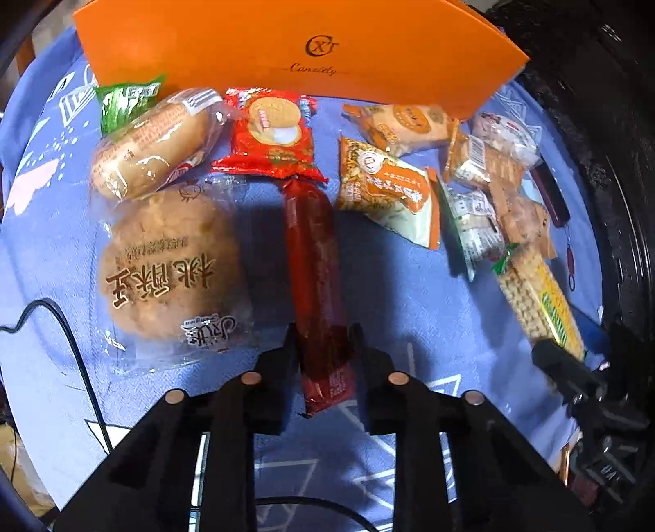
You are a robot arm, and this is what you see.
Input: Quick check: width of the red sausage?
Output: ~23 millimeters
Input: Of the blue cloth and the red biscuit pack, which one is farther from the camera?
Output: the blue cloth
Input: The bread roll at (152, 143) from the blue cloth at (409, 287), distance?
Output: ~161 millimeters
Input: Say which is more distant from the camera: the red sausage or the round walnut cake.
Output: the red sausage
